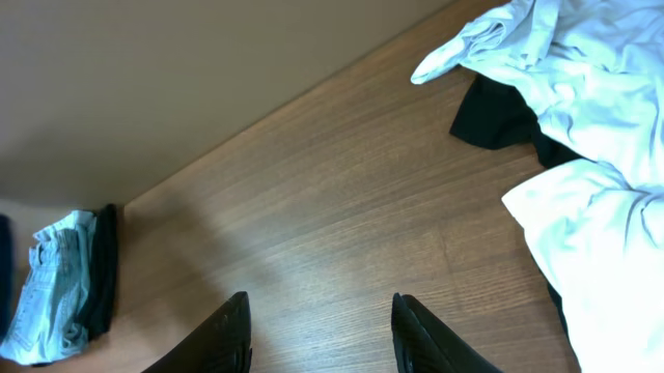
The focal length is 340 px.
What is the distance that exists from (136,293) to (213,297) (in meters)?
0.210

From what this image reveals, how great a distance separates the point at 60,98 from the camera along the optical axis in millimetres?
445

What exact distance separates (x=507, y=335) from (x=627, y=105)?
235mm

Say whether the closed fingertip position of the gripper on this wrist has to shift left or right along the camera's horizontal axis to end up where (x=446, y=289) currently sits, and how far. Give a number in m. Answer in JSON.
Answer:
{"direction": "right", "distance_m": 0.126}

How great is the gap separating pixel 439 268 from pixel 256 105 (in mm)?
380

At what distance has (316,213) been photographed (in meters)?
0.474

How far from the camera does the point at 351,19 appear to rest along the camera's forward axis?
1.469ft

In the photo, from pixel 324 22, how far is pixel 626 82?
13.05 inches

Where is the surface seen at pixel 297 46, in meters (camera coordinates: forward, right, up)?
(0.467, -0.044, 0.195)

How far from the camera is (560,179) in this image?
1.055ft

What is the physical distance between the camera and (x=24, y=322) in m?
0.693

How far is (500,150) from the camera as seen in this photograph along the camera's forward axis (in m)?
0.373

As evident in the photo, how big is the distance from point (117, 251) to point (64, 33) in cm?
48.3

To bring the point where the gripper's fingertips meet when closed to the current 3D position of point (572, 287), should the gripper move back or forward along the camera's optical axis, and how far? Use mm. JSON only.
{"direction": "forward", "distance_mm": 191}

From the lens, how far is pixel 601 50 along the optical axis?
0.310 m

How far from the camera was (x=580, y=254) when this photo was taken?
28.7 centimetres

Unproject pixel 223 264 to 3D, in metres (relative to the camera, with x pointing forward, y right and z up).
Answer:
(0.537, -0.168, -0.126)

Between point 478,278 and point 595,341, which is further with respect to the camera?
point 478,278

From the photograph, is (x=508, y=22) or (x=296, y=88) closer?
(x=508, y=22)

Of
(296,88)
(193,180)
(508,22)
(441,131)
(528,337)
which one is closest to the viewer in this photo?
(528,337)

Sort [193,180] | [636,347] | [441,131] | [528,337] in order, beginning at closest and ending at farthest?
1. [636,347]
2. [528,337]
3. [441,131]
4. [193,180]

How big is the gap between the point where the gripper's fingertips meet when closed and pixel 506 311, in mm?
301

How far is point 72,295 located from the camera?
65.0 centimetres

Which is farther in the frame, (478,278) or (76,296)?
(76,296)

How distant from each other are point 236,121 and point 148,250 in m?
0.311

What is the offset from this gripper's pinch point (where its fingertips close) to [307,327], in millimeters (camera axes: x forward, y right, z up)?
(334, -27, -147)

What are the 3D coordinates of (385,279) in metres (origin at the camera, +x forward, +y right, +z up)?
(0.396, 0.067, -0.110)
